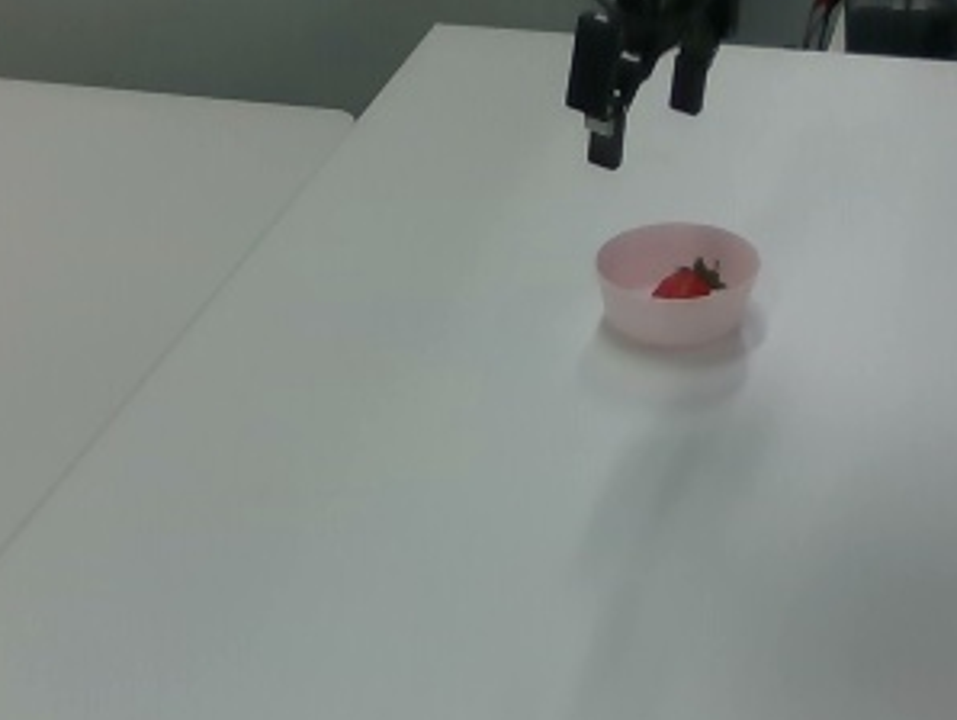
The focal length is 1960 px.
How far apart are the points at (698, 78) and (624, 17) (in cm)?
11.6
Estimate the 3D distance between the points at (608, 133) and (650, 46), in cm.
5.7
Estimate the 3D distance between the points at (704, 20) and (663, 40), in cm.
4.8
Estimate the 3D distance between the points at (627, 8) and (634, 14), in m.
0.008
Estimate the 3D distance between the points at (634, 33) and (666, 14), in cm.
2.5
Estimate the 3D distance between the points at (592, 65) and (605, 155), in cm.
6.6
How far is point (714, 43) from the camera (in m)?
1.246
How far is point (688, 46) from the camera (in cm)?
125.5
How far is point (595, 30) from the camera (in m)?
1.156
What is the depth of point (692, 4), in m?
1.194
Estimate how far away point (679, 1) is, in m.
1.191
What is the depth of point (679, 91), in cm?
127.6
